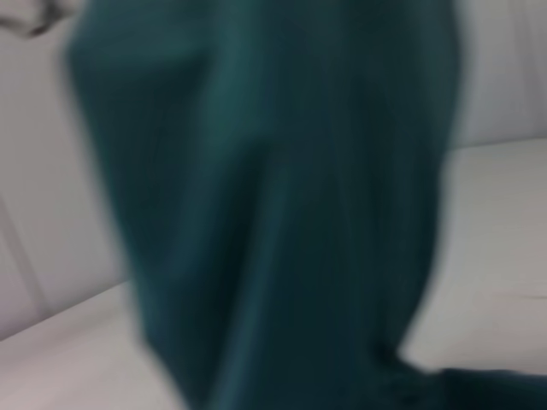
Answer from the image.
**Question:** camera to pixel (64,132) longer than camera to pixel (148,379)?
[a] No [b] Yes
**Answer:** [b] Yes

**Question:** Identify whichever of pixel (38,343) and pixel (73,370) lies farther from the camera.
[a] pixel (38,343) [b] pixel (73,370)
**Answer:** [a] pixel (38,343)

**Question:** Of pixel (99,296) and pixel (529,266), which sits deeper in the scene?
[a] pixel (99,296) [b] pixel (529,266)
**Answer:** [a] pixel (99,296)

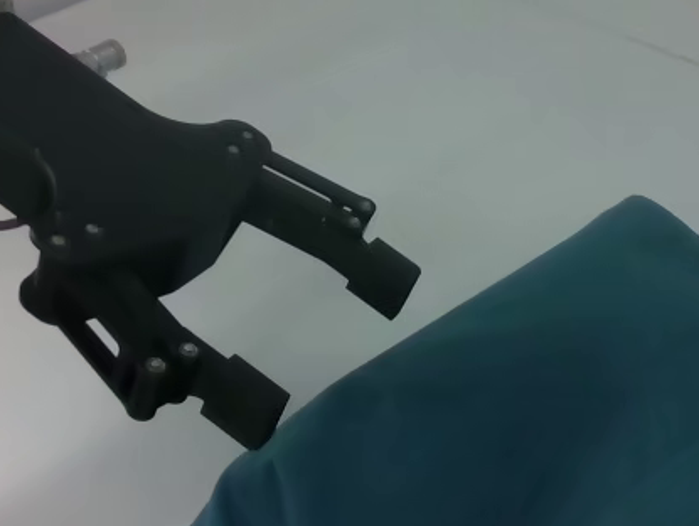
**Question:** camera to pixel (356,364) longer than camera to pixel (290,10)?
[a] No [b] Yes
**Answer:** [a] No

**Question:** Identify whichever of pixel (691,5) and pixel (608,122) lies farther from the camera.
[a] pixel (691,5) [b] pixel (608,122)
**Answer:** [a] pixel (691,5)

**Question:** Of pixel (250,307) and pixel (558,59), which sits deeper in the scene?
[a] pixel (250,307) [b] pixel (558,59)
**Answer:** [b] pixel (558,59)

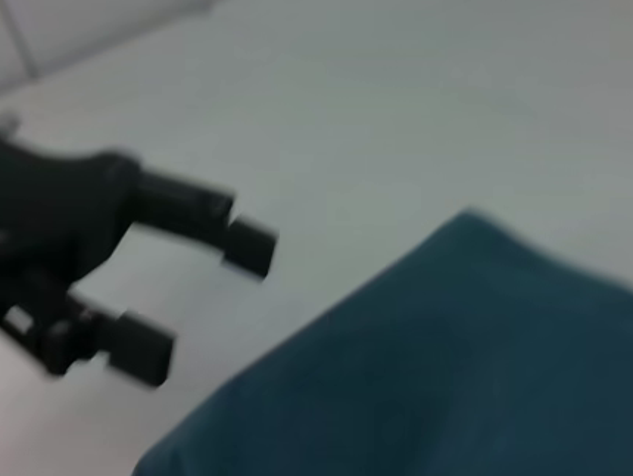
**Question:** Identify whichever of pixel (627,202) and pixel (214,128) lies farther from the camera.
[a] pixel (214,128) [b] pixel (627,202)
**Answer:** [a] pixel (214,128)

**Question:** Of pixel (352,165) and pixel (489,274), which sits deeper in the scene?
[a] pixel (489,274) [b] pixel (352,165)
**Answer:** [b] pixel (352,165)

